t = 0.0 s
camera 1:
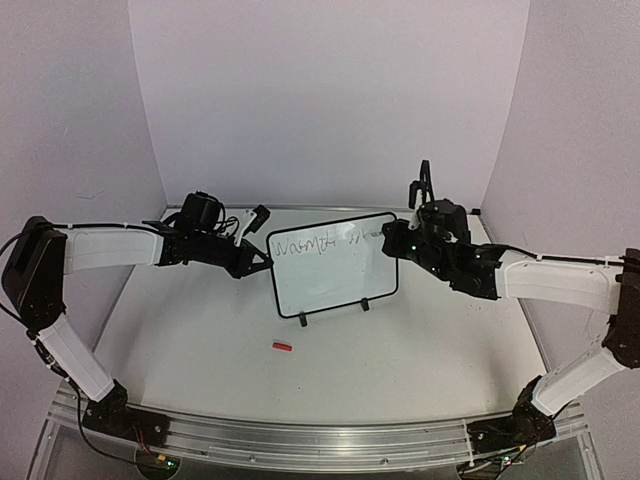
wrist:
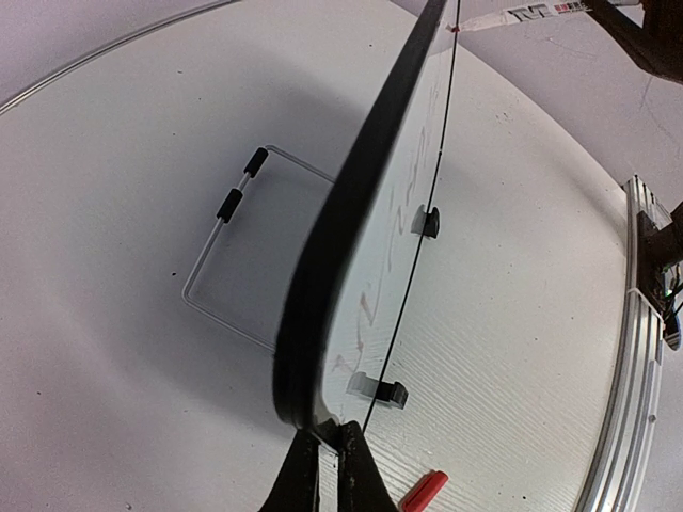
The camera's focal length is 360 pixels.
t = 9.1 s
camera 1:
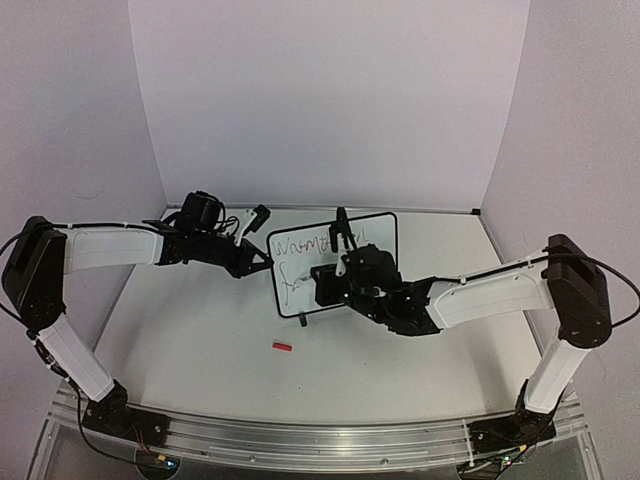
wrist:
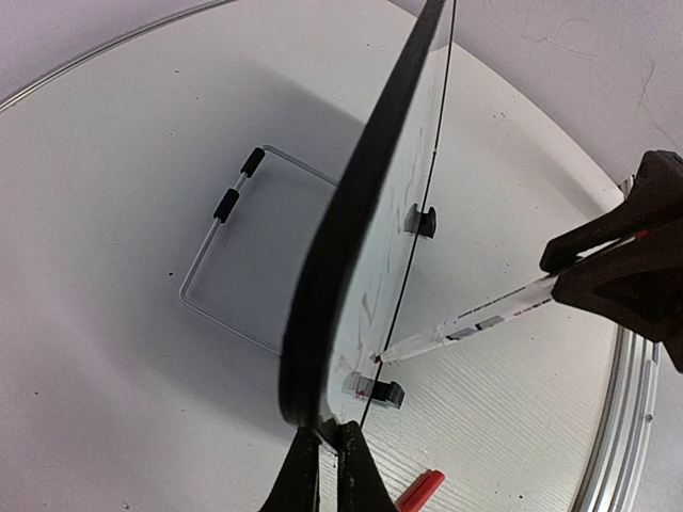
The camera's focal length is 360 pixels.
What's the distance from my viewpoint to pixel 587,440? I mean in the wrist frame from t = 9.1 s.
277 millimetres

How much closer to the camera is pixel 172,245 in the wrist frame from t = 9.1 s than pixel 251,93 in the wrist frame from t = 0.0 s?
98 millimetres

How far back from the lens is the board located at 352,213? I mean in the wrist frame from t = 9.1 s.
50 millimetres

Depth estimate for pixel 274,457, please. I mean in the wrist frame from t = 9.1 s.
210 millimetres

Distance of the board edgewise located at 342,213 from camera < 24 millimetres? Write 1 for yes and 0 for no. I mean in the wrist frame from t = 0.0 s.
0

